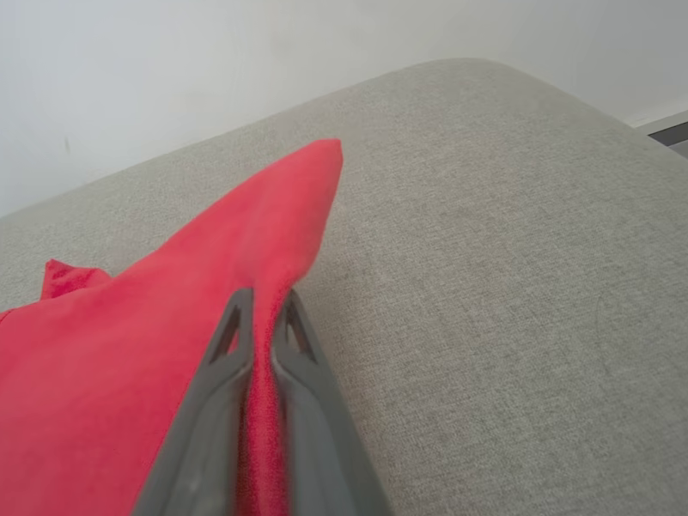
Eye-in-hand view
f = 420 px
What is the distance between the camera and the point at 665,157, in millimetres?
I'd say 263 millimetres.
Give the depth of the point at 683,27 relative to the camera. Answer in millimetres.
I'd estimate 629 millimetres.
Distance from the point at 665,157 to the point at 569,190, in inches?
About 2.6 inches.
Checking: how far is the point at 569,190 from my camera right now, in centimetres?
Around 24.5 centimetres.
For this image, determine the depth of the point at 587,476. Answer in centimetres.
It's 14.4 centimetres away.
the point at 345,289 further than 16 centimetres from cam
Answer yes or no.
Yes
